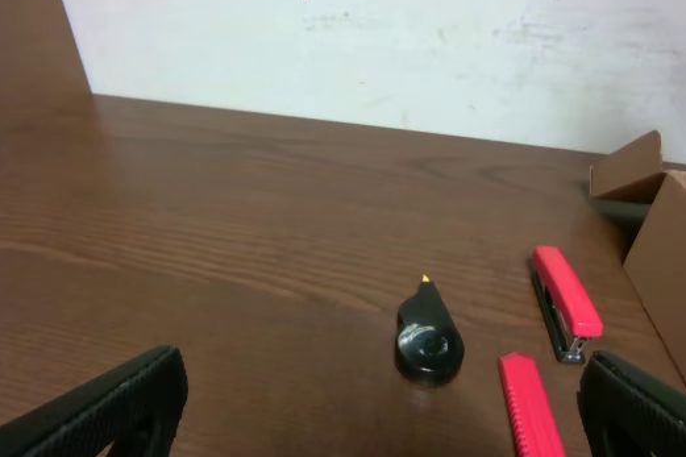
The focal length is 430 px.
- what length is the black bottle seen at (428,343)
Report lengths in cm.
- approx. 6.2 cm
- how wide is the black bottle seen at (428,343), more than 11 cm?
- no
